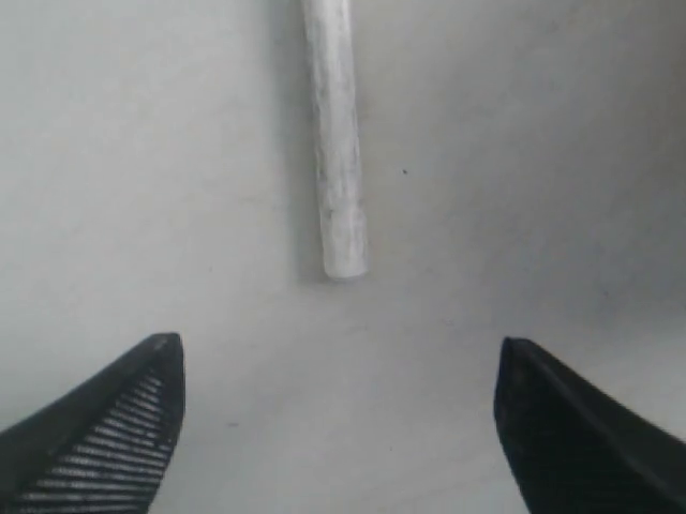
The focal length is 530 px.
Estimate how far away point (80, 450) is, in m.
0.075
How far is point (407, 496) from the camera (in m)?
0.191
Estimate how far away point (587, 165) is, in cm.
16.3
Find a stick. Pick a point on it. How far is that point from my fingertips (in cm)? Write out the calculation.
Where the fingertips would meet: pixel (348, 373), depth ≈ 12.0 cm
Stick: pixel (351, 241), depth ≈ 16.4 cm
Forward = object depth - fingertip depth = 16.4 - 12.0 = 4.4 cm
Right of the fingertips ≈ 0.1 cm
Down from the fingertips ≈ -2.9 cm
Total distance = √(forward² + right² + down²) = √(4.4² + 0.1² + (-2.9)²) = 5.3 cm
